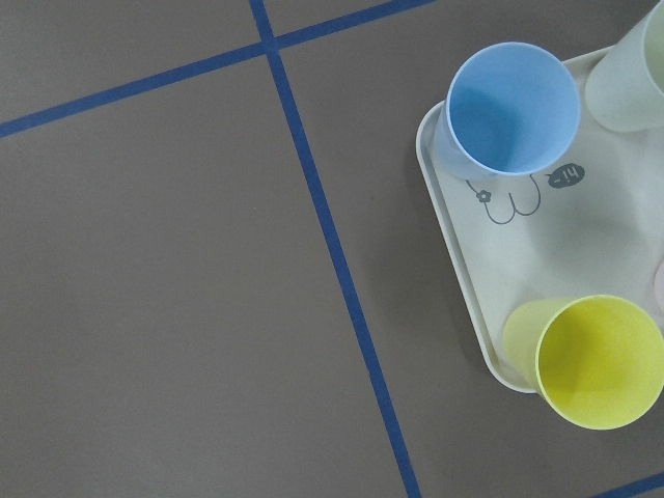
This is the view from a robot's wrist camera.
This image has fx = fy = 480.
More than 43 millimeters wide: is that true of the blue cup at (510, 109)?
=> yes
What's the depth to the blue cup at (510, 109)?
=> 337 millimeters
